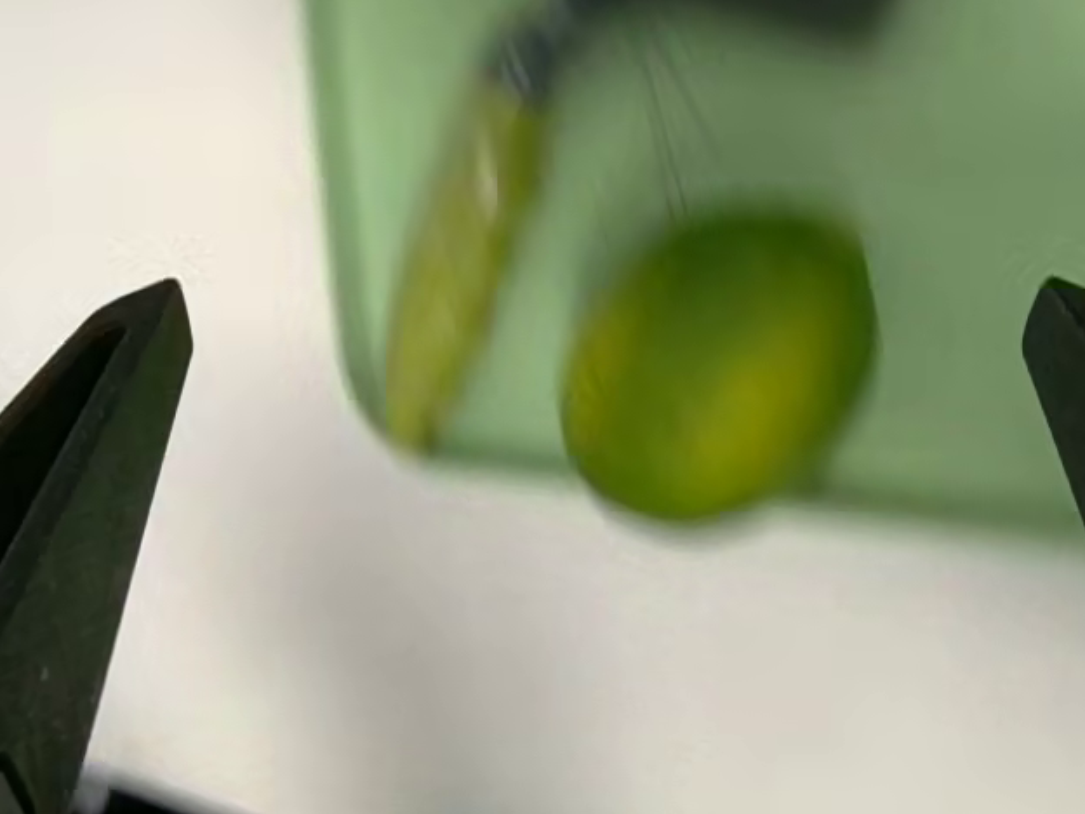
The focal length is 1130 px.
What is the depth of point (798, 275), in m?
0.231
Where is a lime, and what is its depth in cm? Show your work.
Location: (725, 346)
Opposite edges: (668, 519), (770, 212)
Size in the image = √((770 − 668)² + (519 − 212)²) = 324 px
Real size ≈ 7.0 cm
Distance = focal length × real size ÷ size in the image = 1130 × 7.0 ÷ 324 = 24.4 cm
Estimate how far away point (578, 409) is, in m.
0.257
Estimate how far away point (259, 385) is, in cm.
38.7
